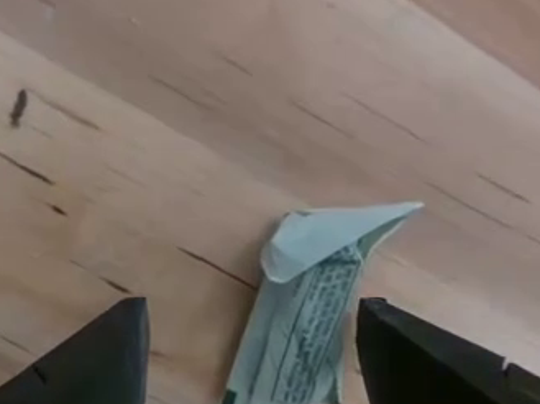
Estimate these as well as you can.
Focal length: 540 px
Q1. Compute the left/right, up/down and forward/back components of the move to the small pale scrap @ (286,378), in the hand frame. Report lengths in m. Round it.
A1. right by 0.01 meters, then down by 0.01 meters, then back by 0.01 meters

